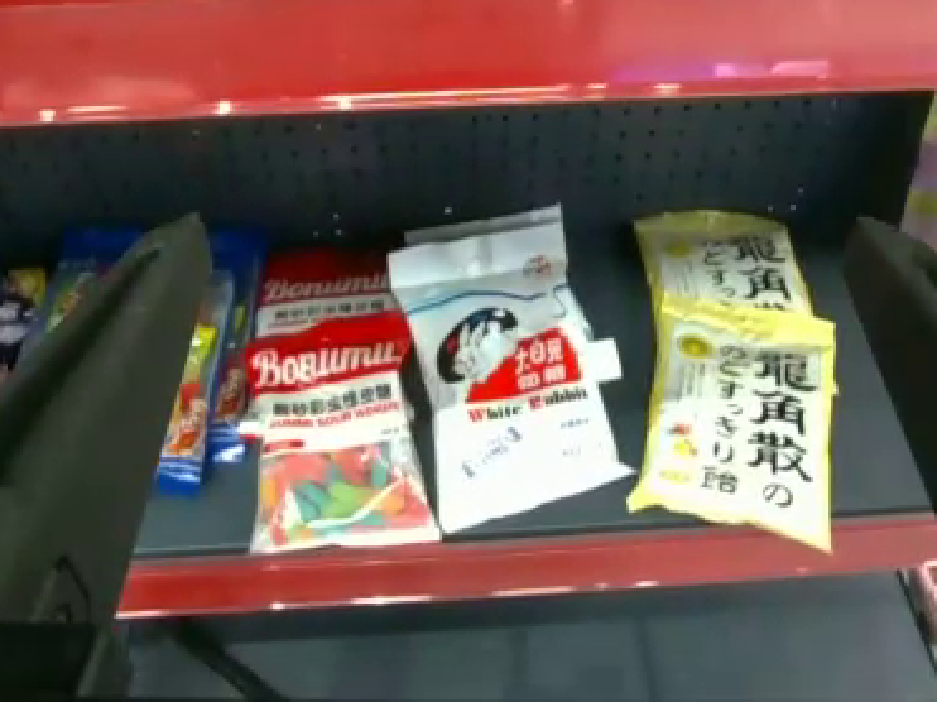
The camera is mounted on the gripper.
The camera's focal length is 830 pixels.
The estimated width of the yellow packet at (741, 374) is 13 centimeters.
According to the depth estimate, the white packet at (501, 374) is 61 centimeters from the camera.
